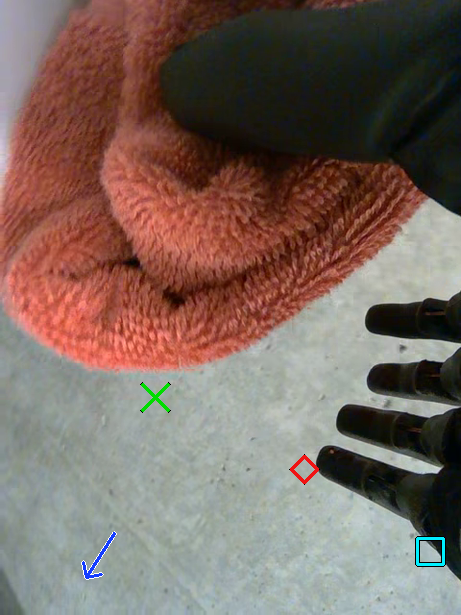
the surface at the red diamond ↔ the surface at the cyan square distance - 179 mm
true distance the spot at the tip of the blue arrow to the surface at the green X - 420 mm
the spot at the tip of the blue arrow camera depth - 718 mm
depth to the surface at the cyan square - 474 mm
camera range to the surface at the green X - 607 mm
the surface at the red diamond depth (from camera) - 525 mm
